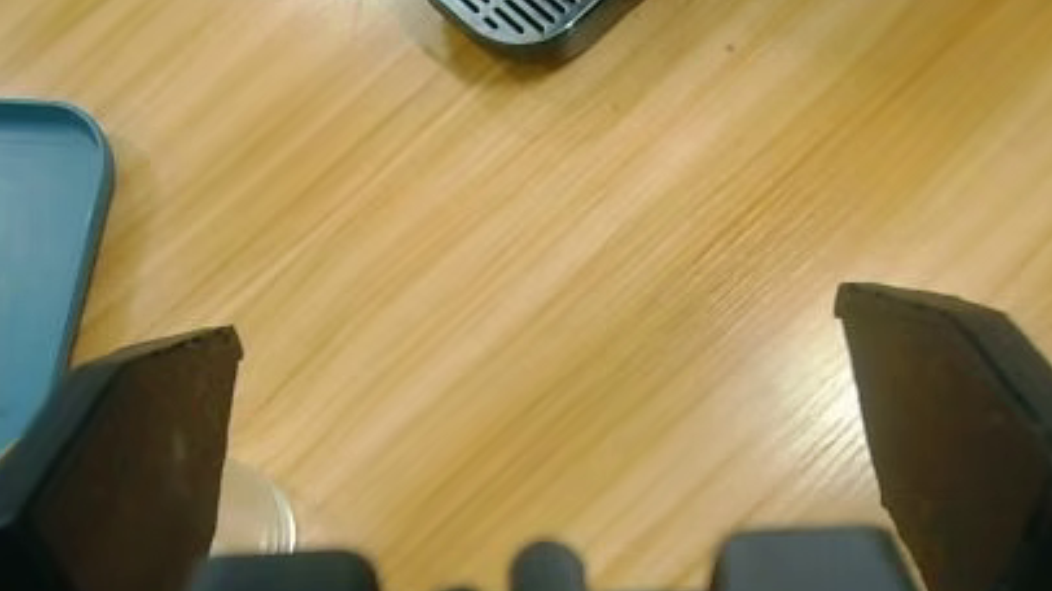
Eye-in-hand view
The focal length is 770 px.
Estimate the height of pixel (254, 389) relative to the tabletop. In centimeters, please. about 0.0 cm
